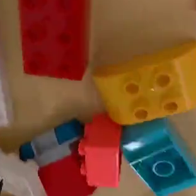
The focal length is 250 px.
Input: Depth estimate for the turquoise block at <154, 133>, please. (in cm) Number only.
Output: 14.6
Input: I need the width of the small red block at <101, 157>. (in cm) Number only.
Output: 2.6
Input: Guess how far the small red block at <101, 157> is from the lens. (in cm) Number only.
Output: 14.4
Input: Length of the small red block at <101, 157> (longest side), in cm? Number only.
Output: 4.5
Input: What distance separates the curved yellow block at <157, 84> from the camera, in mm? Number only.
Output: 133
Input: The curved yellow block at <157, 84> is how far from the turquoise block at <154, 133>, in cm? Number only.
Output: 3.2
